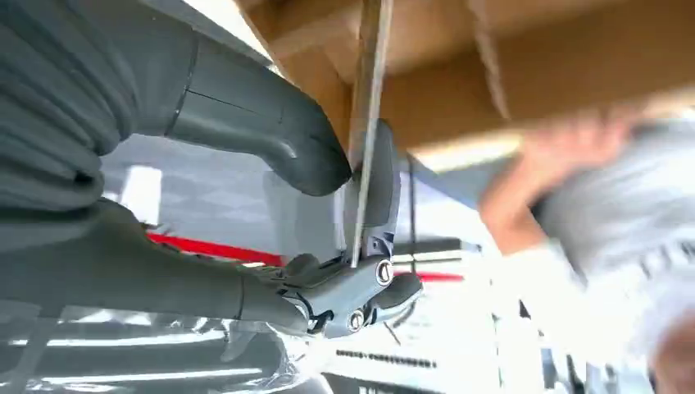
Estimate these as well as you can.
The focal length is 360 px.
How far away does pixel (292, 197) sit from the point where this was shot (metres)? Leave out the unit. 1.26
